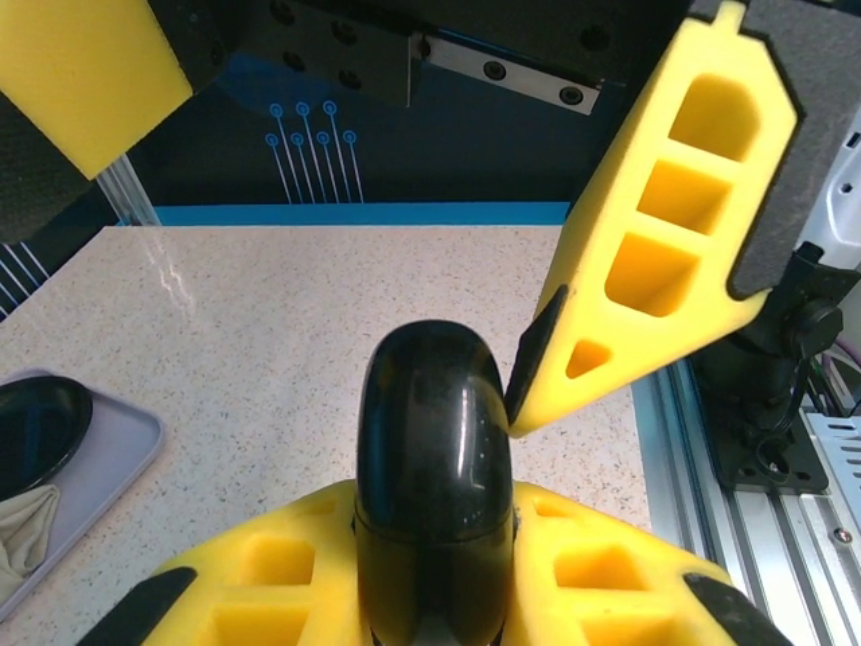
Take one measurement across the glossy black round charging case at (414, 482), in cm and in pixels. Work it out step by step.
Actual span ≈ 1.9 cm
Endpoints: (357, 482), (511, 482)
Apparent span = 511 - 357 = 154 px
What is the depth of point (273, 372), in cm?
50.5
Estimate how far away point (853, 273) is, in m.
0.318
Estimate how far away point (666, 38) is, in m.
0.078
